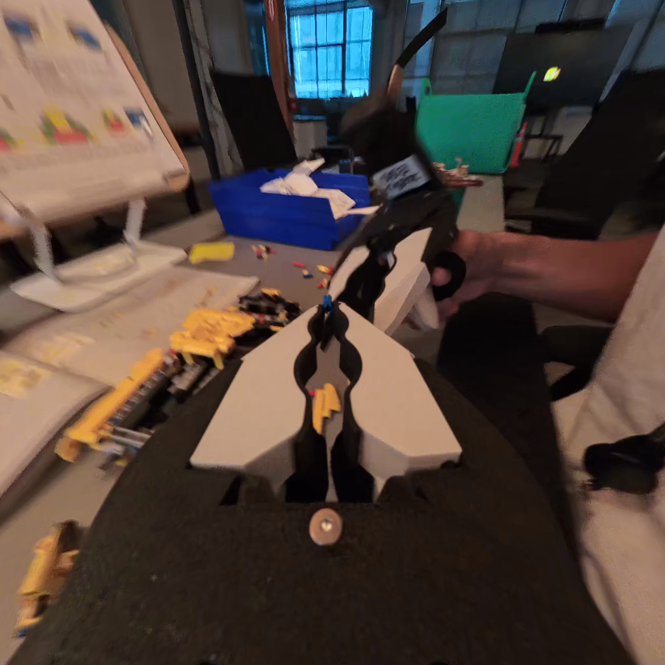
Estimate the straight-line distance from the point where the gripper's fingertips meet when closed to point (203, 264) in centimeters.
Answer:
45.4

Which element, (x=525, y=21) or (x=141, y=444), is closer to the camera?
(x=141, y=444)

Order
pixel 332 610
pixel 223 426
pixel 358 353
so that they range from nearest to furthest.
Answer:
1. pixel 332 610
2. pixel 223 426
3. pixel 358 353

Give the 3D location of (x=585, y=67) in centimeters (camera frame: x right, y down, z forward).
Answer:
(376.8, -395.9, 416.0)

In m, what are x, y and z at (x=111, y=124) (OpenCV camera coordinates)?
(-0.322, -0.302, 0.406)

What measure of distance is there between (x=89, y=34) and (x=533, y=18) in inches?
298.53

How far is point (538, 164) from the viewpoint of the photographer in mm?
4768

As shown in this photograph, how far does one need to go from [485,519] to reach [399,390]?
0.036m

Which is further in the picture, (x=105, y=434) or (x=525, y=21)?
(x=525, y=21)

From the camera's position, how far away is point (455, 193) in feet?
3.066

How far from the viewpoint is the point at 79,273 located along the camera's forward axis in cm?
47.7

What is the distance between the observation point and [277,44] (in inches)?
134.83

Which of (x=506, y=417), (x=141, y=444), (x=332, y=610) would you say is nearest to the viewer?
(x=332, y=610)

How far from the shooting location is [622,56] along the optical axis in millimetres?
4435

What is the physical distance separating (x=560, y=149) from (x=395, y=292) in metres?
6.852

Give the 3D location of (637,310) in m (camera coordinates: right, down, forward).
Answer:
(0.237, -0.017, 0.217)

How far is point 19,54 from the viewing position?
334 mm

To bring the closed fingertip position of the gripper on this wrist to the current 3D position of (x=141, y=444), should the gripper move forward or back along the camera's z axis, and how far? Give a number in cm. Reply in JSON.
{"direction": "forward", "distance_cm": 4.6}

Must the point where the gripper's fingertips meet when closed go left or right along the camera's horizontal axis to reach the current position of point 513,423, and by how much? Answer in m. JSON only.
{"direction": "right", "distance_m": 0.148}

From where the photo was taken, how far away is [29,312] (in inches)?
15.89

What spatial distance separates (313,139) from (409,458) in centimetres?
567.3

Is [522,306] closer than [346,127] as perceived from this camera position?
No

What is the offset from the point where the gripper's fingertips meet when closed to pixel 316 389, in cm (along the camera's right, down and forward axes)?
(-1.6, 7.2, 12.6)

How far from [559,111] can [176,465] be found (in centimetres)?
689.2

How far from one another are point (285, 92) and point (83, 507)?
4.780 metres

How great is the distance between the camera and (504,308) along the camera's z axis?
36.2cm

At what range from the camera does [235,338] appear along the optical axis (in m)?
0.327
